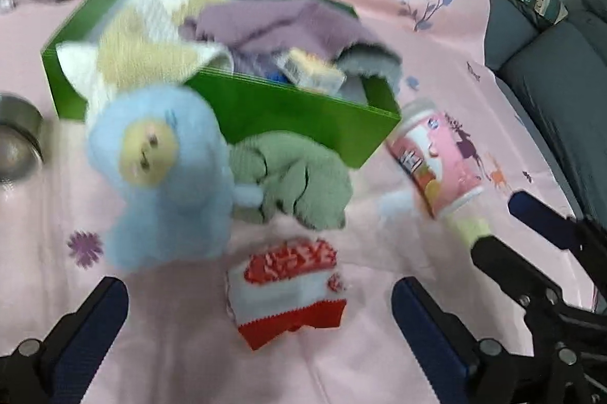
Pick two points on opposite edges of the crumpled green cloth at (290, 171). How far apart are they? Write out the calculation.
Actual size ~ 6.2 cm
Opposite edges: (285, 215), (295, 133)
Apparent size = sqrt((295 - 285)**2 + (215 - 133)**2) = 83 px
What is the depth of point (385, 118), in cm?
21.8
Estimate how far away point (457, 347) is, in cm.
6.4
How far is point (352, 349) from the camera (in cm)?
18.5
